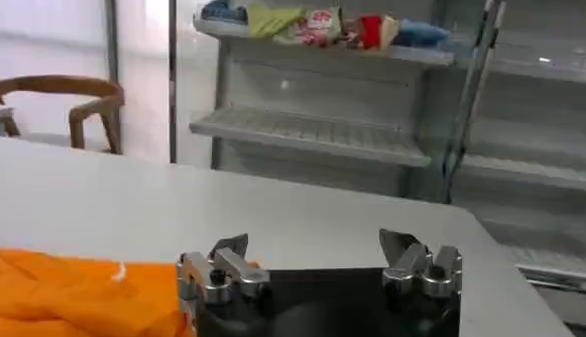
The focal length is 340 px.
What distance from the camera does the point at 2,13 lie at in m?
1.898

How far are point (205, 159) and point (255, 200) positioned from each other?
1022 millimetres

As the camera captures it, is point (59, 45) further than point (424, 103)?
Yes

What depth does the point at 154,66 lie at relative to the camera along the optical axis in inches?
72.88

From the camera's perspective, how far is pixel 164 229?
47.3 centimetres

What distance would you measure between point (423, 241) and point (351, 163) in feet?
3.480

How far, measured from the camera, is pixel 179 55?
1.131 m

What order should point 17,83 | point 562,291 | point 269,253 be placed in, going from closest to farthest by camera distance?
point 269,253 → point 562,291 → point 17,83

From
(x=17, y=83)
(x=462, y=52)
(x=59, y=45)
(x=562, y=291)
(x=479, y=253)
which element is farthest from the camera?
(x=59, y=45)

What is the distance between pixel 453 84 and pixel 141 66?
1.593m

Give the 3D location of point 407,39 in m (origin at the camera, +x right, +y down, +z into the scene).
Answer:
(0.388, -0.433, 1.108)

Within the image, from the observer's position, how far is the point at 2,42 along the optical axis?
195.5 centimetres

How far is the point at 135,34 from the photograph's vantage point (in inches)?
71.36

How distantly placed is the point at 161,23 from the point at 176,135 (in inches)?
35.62

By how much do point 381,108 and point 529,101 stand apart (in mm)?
581

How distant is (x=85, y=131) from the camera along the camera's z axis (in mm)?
1987

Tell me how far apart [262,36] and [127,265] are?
92.0cm

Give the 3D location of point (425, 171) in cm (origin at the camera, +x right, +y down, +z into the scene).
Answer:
(51.7, 1.0, 128.2)

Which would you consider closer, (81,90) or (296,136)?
(296,136)

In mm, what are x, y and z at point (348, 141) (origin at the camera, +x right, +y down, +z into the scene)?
(213, -102, 1274)

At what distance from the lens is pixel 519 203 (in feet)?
4.663

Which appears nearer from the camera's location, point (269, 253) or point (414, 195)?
point (269, 253)

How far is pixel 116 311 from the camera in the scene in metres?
0.314
